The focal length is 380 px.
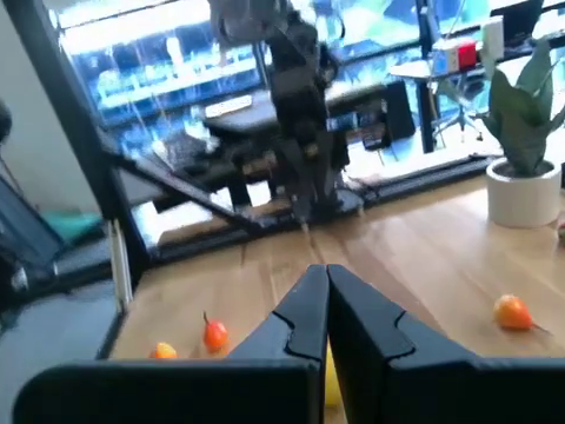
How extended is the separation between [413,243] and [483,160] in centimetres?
30.4

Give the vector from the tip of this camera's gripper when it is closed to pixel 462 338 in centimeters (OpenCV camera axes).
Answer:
(17.1, 11.2, 27.6)

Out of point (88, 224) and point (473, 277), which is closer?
point (473, 277)

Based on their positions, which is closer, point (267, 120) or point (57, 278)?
point (57, 278)

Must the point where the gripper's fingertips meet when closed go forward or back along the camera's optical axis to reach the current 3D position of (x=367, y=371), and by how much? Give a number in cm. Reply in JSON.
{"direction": "back", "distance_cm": 4.3}

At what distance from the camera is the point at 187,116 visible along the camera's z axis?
358.7 centimetres

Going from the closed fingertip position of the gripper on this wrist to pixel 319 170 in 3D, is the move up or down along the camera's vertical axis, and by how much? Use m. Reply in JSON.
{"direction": "up", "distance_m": 0.063}

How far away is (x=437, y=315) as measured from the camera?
424mm

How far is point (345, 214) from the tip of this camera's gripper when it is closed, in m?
0.60

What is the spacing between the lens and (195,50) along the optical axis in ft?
11.14

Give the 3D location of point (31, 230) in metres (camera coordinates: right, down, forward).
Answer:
(-1.935, 0.140, 2.969)

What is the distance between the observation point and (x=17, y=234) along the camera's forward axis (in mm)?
2802

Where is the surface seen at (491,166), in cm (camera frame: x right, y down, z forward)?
(31.8, -6.9, 56.5)

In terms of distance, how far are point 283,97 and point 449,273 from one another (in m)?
0.30

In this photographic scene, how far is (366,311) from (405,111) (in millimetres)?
3699

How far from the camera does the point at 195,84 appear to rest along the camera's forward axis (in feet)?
11.48

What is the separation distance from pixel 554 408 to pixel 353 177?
831mm

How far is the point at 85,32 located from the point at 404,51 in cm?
281.1

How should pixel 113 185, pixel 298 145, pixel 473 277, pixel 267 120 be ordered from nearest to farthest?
pixel 298 145, pixel 473 277, pixel 113 185, pixel 267 120

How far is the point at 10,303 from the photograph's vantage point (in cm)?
70.6

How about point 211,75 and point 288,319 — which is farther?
point 211,75

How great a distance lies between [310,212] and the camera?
0.71m

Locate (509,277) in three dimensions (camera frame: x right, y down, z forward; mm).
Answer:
(273, 79, 447)

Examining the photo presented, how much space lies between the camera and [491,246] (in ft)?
1.67

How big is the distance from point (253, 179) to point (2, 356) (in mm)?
2395

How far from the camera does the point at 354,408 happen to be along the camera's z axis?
7.6 cm

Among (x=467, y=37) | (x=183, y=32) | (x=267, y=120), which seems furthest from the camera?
(x=183, y=32)
